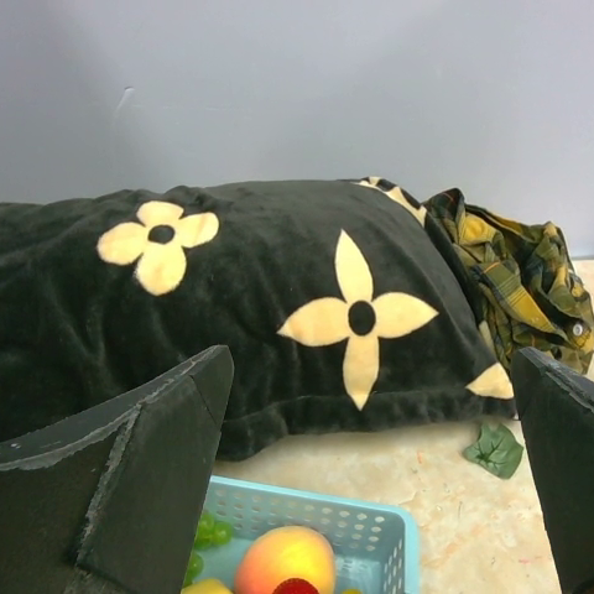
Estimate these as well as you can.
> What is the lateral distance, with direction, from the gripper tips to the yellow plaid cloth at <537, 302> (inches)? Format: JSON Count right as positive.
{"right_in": 7.2}
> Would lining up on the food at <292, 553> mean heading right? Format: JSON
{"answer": false}
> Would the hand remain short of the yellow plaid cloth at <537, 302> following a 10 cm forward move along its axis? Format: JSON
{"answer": true}
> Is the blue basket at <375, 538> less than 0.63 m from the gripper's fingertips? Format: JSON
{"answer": true}
